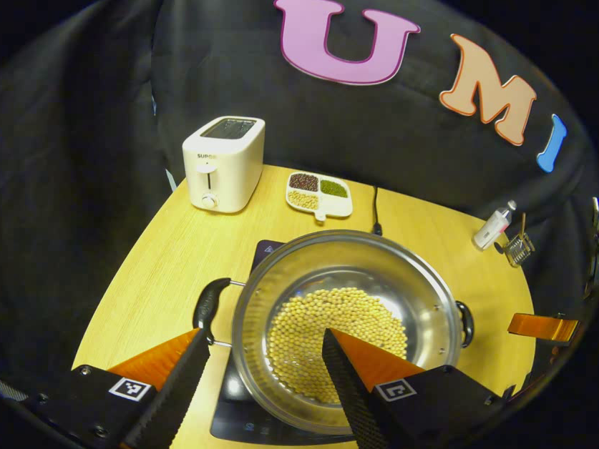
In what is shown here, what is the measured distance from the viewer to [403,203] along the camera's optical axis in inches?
23.19

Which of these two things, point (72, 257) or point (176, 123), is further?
point (176, 123)

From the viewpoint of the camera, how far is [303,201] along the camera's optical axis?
1.622ft

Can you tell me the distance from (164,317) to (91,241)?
1.355 ft

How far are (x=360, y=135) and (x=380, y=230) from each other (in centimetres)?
26.3

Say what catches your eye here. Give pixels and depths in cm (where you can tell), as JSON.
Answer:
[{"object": "white toaster", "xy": [224, 164], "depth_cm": 36.0}, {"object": "steel pot", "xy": [351, 269]}, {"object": "black induction cooktop", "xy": [252, 416]}]

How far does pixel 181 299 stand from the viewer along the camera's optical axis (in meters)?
0.288

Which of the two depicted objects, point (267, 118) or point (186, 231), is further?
point (267, 118)

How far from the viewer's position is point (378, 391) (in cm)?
6.3

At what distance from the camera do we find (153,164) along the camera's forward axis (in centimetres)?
57.3

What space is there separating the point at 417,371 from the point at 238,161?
1.262 ft

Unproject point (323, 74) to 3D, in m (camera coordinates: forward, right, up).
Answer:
(0.405, 0.068, 0.377)

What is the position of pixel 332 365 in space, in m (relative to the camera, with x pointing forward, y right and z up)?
(0.114, 0.024, -0.097)

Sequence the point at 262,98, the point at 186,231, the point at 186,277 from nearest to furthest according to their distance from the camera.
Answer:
the point at 186,277, the point at 186,231, the point at 262,98

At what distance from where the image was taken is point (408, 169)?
1.822 ft

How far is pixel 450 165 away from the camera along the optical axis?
0.512 meters

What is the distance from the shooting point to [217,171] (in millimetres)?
369

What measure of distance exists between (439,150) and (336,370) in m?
0.604
